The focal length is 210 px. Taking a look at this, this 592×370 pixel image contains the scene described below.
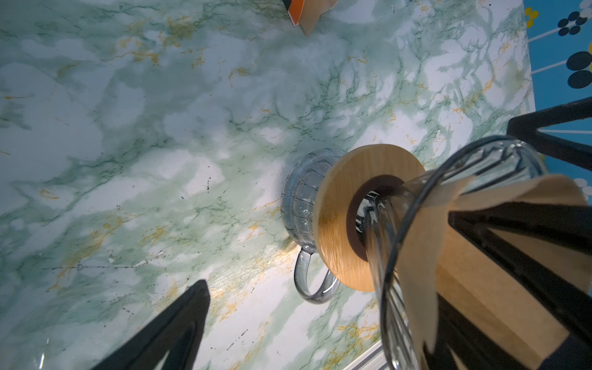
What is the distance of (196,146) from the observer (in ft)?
0.660

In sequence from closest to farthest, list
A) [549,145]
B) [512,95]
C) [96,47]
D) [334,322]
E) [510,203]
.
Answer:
[510,203], [549,145], [96,47], [334,322], [512,95]

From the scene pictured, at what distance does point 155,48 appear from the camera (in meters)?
0.184

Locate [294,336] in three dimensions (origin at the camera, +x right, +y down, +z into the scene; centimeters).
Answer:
(-1.7, 18.7, 25.1)

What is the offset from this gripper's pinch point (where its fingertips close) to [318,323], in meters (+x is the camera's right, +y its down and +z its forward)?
(0.013, 0.129, 0.166)

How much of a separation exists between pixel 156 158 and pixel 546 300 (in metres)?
0.264

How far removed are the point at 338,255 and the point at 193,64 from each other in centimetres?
20.3

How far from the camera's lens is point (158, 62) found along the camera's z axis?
7.32 inches

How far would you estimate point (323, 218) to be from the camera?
13.3 centimetres

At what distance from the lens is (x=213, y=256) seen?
0.214 meters

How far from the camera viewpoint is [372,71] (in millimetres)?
259

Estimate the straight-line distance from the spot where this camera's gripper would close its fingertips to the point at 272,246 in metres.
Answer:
0.148

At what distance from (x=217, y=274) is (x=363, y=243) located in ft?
0.529

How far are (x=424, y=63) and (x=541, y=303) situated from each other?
283 millimetres

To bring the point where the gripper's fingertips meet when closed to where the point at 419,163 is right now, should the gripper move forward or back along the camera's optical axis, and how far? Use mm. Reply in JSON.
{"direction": "forward", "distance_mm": 62}

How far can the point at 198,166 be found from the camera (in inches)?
8.00

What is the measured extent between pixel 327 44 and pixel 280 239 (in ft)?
0.700

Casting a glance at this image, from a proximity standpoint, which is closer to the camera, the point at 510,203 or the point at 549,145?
the point at 510,203

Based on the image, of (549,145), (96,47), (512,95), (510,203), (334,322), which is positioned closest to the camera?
(510,203)

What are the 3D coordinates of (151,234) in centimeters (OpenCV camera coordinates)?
(-14.8, 5.6, 19.4)

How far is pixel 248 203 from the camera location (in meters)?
0.222

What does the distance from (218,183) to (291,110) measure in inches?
4.15

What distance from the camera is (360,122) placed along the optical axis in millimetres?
259

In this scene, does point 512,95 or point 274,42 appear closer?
point 274,42

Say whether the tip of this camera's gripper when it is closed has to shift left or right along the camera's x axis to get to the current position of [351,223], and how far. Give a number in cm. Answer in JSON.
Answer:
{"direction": "right", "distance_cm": 3.0}

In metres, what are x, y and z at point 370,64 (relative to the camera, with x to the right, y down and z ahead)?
(0.075, -0.122, 0.257)

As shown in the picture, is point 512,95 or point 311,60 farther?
point 512,95
